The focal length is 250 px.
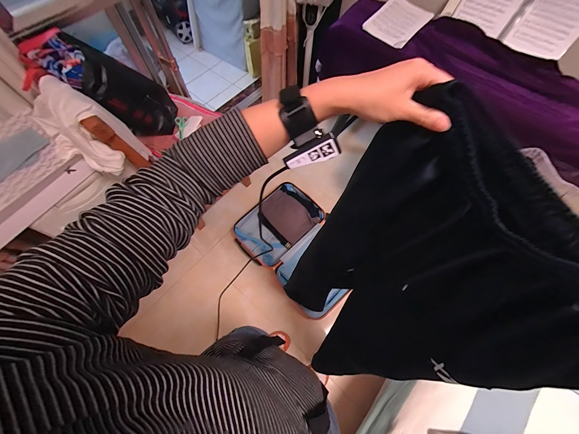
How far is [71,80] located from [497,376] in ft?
4.286

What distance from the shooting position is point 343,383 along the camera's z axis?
124.5cm

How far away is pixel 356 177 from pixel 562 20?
4.349ft

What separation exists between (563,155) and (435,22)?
814mm

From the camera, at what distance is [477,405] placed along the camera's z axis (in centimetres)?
78.2

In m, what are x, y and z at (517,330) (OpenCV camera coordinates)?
(0.266, 0.132, 0.289)

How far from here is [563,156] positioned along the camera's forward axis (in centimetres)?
101.6

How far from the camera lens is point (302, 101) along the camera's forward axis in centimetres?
26.7

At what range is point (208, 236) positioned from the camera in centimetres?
161.0

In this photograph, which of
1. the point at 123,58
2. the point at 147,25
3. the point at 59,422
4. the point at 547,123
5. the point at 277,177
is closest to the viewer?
the point at 59,422

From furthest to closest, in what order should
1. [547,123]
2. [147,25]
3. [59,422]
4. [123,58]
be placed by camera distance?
[123,58], [147,25], [547,123], [59,422]

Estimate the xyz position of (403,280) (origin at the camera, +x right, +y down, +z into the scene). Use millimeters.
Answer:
(191, 107, 415)

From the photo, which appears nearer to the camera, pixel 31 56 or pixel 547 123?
pixel 31 56

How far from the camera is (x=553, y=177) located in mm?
1071

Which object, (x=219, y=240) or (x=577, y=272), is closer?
(x=577, y=272)

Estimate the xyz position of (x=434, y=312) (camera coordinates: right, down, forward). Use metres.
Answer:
(0.222, 0.146, 0.380)

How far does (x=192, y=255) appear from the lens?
1.543 m

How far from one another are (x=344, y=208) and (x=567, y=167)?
1183mm

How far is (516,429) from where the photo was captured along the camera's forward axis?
2.388 ft

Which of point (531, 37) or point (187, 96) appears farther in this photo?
point (187, 96)

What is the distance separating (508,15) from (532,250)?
1411 millimetres

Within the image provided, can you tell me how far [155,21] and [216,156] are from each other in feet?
4.005

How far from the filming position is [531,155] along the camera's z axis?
1053 mm
